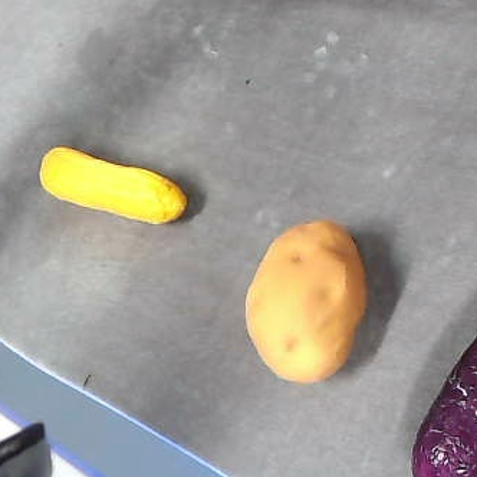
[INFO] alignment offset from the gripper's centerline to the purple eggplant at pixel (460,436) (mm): right 87 / down 93
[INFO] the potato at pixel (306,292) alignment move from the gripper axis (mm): right 15 / down 40
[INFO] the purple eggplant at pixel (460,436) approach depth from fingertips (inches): 6.0
